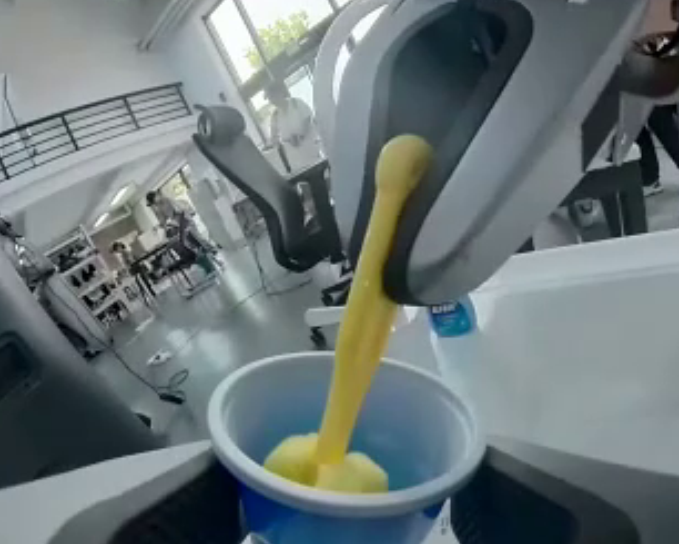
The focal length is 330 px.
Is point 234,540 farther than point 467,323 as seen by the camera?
No

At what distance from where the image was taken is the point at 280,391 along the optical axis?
0.117 metres

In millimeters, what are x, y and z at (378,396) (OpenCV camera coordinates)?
(14, 44, 115)

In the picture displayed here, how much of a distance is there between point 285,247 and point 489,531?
1.313m

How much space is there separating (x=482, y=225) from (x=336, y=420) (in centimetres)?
6.0

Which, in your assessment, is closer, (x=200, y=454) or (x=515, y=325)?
(x=200, y=454)

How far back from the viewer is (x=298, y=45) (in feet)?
14.904

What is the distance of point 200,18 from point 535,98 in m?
6.658

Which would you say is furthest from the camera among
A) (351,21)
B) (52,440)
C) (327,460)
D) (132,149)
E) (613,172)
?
(132,149)

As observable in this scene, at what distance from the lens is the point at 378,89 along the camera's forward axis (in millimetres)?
99

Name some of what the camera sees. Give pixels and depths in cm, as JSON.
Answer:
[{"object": "blue cup", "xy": [342, 482], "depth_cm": 7.7}, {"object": "brush", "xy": [365, 303], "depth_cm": 8.1}]

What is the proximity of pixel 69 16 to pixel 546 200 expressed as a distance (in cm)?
674.6

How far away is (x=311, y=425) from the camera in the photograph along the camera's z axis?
0.118m

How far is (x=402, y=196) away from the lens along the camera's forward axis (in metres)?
0.077

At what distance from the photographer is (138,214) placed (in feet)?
16.929

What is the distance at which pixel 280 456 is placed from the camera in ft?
0.316

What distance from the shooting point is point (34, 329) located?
0.295 meters

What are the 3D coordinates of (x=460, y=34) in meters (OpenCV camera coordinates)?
(0.039, -0.077, 0.092)
